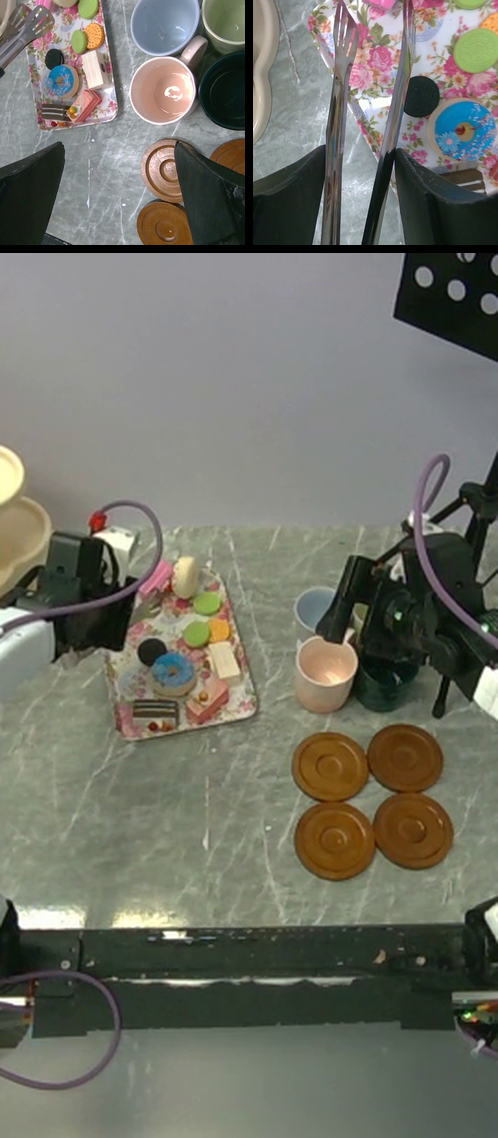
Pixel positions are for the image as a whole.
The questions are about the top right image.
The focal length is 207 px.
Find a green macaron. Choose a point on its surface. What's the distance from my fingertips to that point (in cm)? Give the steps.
Where the fingertips would meet: at (360, 152), depth ≈ 14.9 cm
Green macaron: at (476, 49), depth ≈ 21.1 cm
Ahead = object depth - fingertip depth = 21.1 - 14.9 = 6.2 cm
Right of the fingertips ≈ 11.7 cm
Down from the fingertips ≈ -9.9 cm
Total distance = sqrt(ahead^2 + right^2 + down^2) = sqrt(6.2^2 + 11.7^2 + (-9.9)^2) = 16.5 cm
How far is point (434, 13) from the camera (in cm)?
22.9
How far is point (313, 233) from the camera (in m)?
0.117
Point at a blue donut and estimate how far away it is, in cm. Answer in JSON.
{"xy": [461, 129], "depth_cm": 20.8}
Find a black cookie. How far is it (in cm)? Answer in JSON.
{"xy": [422, 95], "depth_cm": 22.7}
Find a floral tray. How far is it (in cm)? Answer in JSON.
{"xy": [377, 57], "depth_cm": 24.2}
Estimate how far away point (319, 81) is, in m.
0.258
